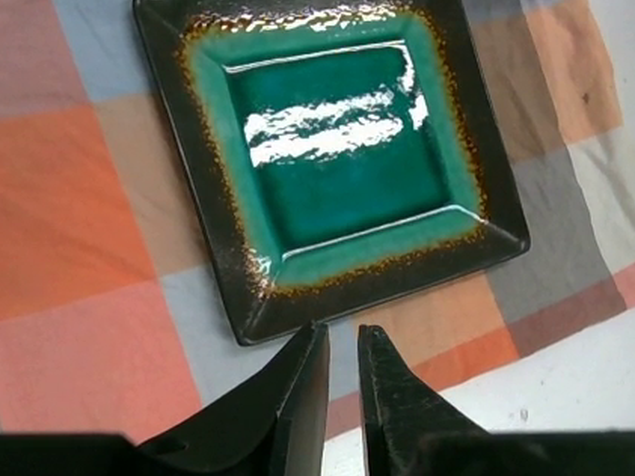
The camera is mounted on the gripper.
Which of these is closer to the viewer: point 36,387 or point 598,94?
Point 36,387 is nearer the lens.
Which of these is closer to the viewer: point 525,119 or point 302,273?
Point 302,273 is nearer the lens.
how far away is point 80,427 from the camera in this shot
Estimated at 314 mm.
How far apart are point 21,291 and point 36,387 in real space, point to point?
About 50 mm, straight-line.
